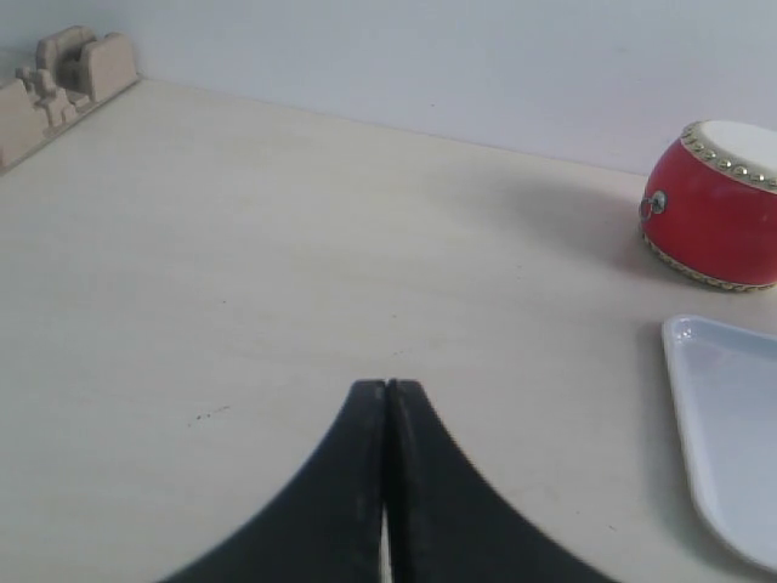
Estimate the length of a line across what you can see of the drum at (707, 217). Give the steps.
Actual span ≈ 13.6 cm
Endpoints: (707, 122), (707, 283)
Span in the image = 283 - 122 = 161 px
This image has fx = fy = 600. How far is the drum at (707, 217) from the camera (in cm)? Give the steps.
Depth = focal length × actual span / span in the image = 600 × 13.6 / 161 = 50.7 cm
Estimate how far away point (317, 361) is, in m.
0.37
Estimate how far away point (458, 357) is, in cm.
38.6
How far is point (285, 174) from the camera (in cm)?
55.3
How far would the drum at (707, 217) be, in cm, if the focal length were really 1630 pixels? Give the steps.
Depth = focal length × actual span / span in the image = 1630 × 13.6 / 161 = 137.7 cm
